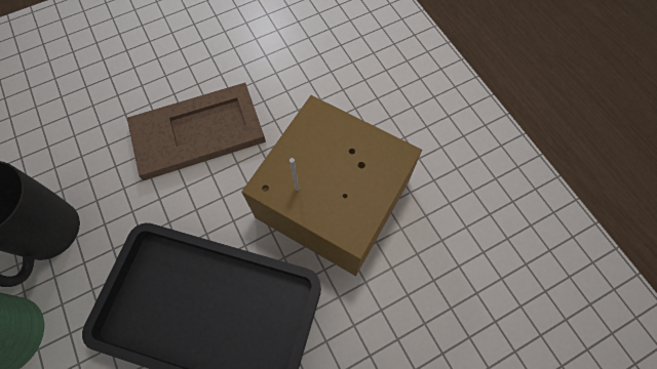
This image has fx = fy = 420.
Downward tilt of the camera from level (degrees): 67°
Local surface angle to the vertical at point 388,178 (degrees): 90°
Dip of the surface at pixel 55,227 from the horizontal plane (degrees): 88°
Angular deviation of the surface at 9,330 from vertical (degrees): 0°
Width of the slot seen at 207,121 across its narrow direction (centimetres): 4 centimeters
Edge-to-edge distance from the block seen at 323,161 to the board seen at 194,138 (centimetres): 4 centimeters
